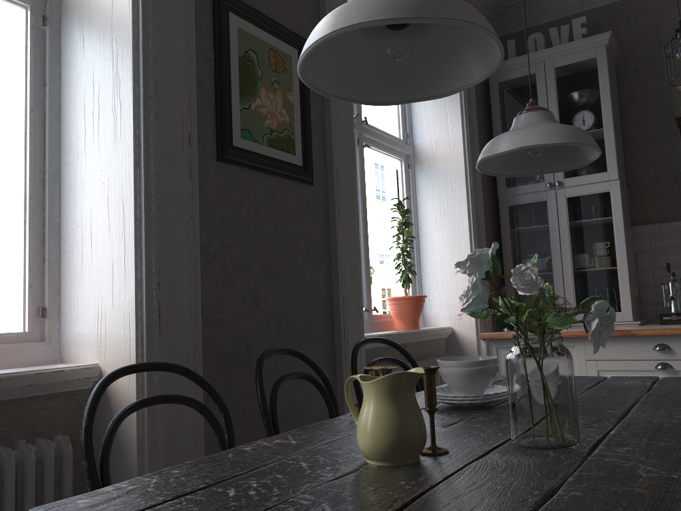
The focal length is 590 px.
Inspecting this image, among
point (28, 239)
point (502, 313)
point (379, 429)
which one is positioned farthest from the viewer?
point (28, 239)

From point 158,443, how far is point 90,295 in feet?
1.60

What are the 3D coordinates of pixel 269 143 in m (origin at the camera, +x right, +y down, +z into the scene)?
(-0.36, -0.42, 2.19)

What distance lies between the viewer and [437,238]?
154 inches

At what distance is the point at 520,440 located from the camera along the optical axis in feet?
3.76

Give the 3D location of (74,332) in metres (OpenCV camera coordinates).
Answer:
(-0.88, 0.23, 1.78)

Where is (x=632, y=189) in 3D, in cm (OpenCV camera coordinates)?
(185, -46, 409)

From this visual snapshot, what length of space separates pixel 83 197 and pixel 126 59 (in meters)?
0.44

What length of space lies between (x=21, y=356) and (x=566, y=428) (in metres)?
1.52

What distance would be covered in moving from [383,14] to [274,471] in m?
0.81

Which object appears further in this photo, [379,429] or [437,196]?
[437,196]

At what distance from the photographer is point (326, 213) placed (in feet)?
8.11

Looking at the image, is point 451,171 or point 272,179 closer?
point 272,179

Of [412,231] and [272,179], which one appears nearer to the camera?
[272,179]

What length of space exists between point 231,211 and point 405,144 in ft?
7.21

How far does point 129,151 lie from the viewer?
5.55ft

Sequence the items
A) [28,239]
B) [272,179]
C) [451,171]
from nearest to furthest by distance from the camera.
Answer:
[28,239], [272,179], [451,171]

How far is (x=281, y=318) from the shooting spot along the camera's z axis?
7.09 feet

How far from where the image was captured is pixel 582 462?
1.06 m

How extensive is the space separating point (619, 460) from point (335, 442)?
0.58 meters

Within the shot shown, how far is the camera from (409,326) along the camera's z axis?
3476 millimetres

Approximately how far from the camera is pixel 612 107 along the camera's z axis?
3829 millimetres

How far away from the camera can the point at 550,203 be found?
3.98m
